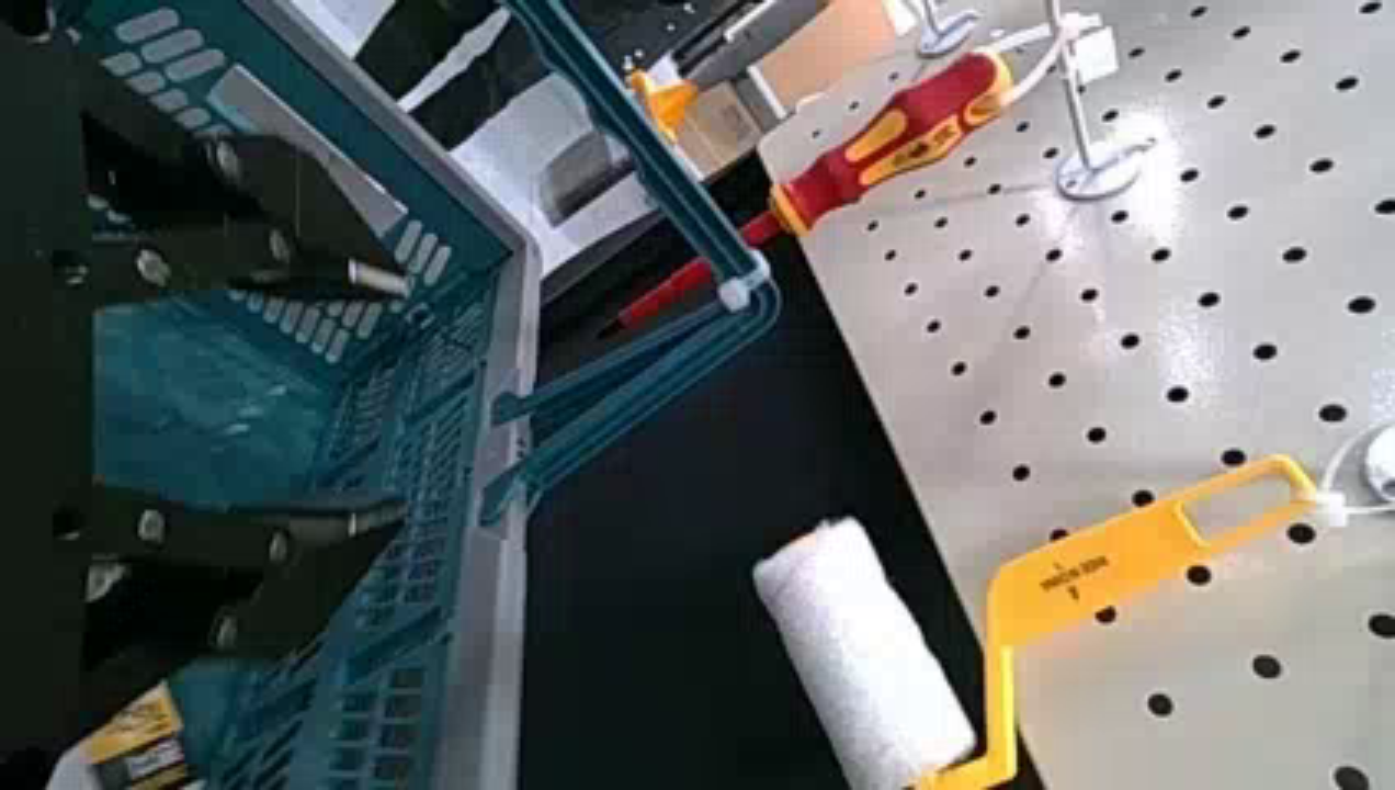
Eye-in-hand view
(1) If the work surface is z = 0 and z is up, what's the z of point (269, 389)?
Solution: It's 16.0 centimetres up.
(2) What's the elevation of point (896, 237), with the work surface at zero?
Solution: Its height is 1.7 centimetres.
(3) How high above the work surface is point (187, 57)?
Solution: Its height is 27.5 centimetres.
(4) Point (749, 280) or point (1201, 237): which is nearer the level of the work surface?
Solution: Point (1201, 237) is lower.
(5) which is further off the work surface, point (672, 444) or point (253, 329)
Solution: It's point (253, 329).
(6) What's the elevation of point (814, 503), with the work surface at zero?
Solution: Its height is 0.0 centimetres.
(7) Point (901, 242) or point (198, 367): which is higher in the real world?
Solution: It's point (198, 367).
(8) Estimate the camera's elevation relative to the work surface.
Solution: The camera is at 26.3 centimetres.
